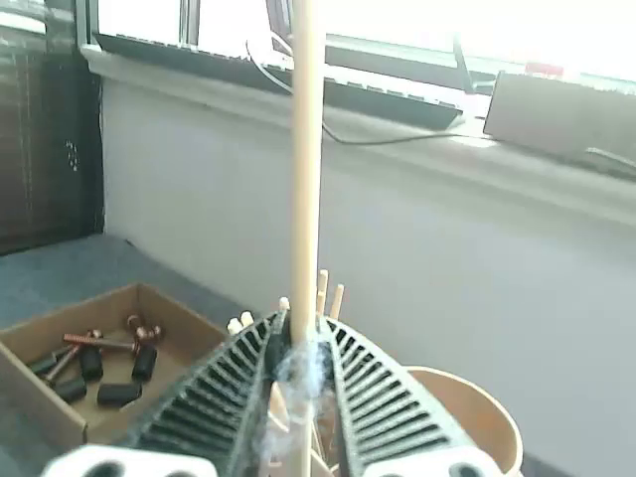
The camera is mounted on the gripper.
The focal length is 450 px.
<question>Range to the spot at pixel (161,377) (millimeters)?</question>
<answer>446 millimeters</answer>
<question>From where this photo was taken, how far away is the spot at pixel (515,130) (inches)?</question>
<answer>13.7 inches</answer>
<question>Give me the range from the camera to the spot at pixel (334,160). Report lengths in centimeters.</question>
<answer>47.4 centimeters</answer>
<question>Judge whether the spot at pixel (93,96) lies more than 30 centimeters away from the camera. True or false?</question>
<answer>true</answer>
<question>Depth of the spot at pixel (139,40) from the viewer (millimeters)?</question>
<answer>505 millimeters</answer>
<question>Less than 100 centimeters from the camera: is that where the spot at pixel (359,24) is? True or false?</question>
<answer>true</answer>
